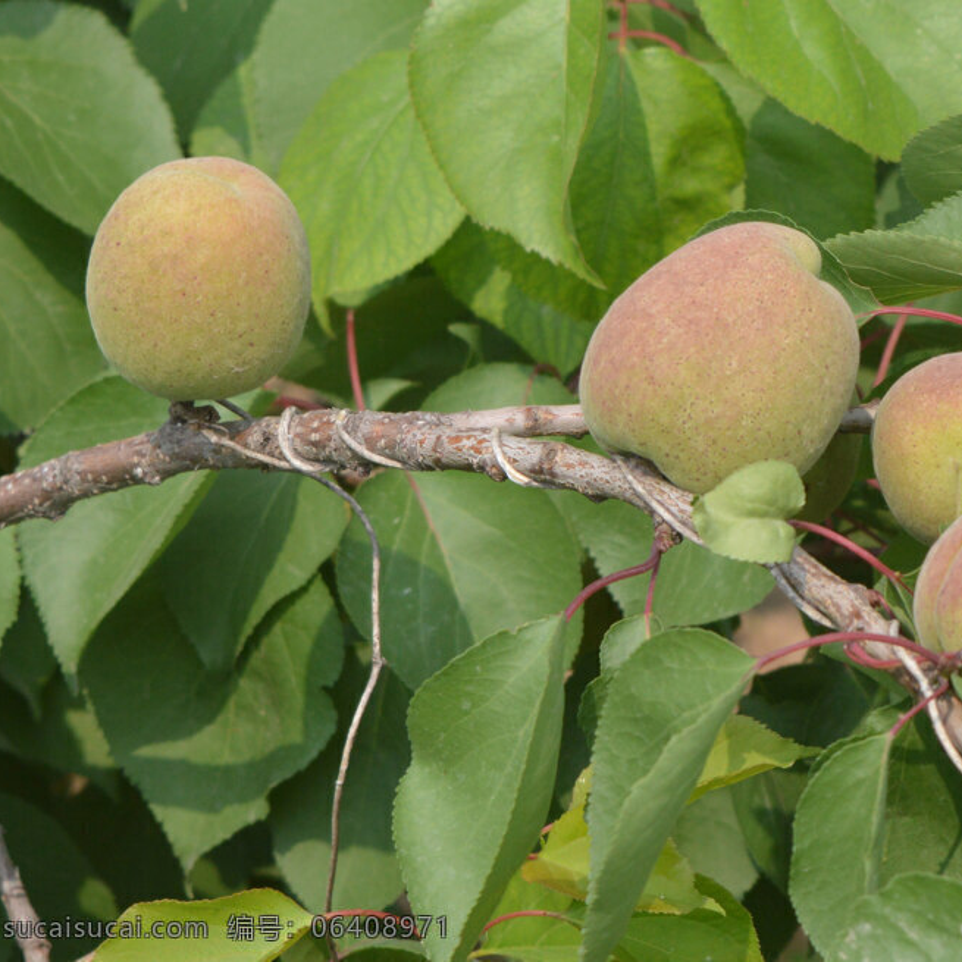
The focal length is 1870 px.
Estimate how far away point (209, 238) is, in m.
0.362
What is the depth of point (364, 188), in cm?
49.9
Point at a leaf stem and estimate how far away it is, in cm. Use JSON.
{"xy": [953, 320], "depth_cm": 40.2}
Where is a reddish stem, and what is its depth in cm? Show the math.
Location: (845, 641)
Edge pixels: (755, 661), (936, 652)
Size in the image = √((936 - 755)² + (661 - 652)²) = 181 px
Actual size ≈ 3.1 cm
Distance = focal length · actual size / size in the image = 1870 · 3.1 / 181 = 32.0 cm
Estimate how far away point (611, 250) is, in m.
0.485
